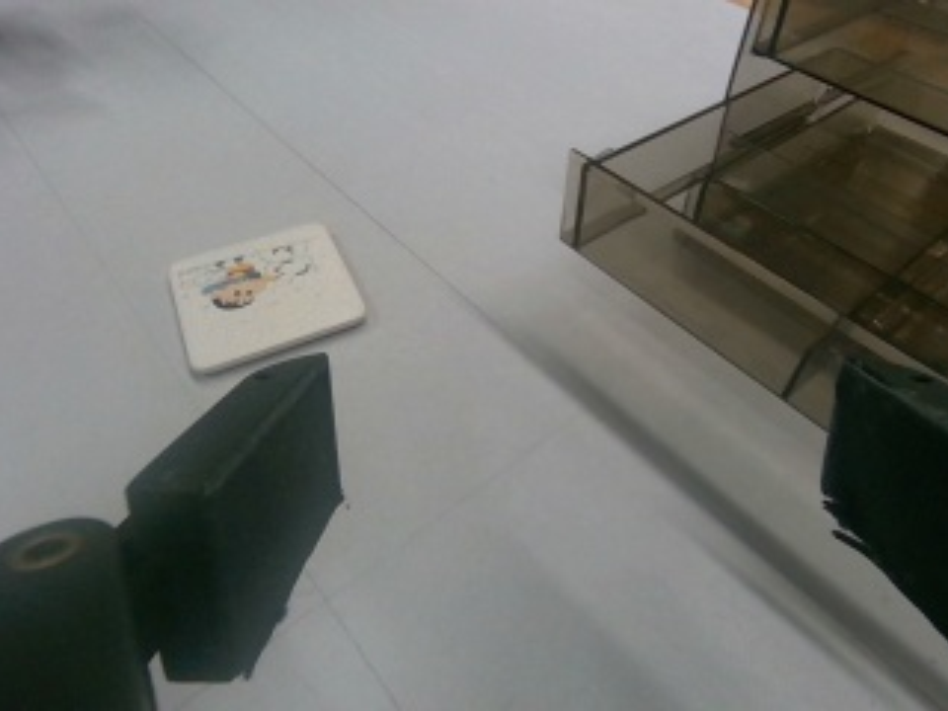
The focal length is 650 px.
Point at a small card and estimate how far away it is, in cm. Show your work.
Location: (265, 291)
Edge pixels: (182, 321), (345, 267)
Size in the image = √((345 − 182)² + (321 − 267)²) = 172 px
Actual size ≈ 5.6 cm
Distance from the camera = focal length × actual size / size in the image = 650 × 5.6 / 172 = 21.2 cm
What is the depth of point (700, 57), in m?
0.360
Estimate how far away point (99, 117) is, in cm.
30.5
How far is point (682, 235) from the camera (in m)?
0.157
